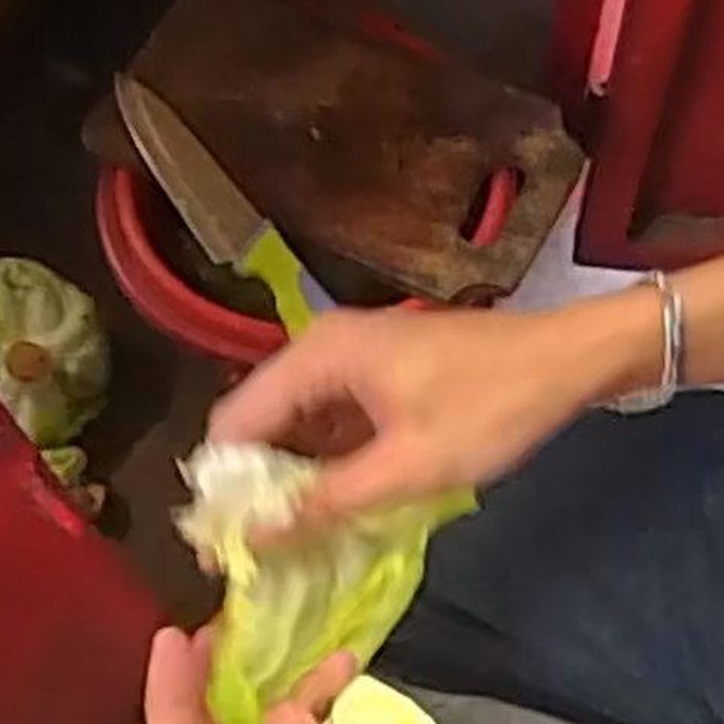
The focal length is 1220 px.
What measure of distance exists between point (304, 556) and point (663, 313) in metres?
0.156

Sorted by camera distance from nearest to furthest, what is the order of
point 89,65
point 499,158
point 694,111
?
point 499,158 → point 694,111 → point 89,65

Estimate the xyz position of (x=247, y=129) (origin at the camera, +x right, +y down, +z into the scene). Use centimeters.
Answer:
(-7.0, -14.1, 75.1)

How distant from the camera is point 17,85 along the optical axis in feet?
3.530

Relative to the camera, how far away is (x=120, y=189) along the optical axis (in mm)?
757

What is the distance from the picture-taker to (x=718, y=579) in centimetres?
54.9

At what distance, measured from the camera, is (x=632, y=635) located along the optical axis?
0.580 meters

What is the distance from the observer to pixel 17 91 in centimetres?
107.8

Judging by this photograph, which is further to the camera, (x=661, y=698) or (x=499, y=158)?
(x=499, y=158)

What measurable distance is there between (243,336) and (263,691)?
12.27 inches

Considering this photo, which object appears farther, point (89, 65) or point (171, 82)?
point (89, 65)

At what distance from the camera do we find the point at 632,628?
578 millimetres

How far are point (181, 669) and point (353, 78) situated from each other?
43.8cm

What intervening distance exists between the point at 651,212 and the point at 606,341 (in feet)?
1.652

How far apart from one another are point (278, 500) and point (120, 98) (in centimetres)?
42.6

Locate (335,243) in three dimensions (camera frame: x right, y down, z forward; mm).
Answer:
(-15, -68, 706)

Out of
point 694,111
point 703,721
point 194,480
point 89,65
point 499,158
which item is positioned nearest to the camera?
point 194,480

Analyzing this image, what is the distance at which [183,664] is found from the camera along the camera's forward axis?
0.414 meters

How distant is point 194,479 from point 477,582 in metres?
0.241

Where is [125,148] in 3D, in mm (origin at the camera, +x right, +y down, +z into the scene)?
(-146, -131, 758)

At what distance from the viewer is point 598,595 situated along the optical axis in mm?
582

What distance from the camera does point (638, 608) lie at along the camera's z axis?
0.573 meters

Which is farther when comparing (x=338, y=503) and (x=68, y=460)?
(x=68, y=460)
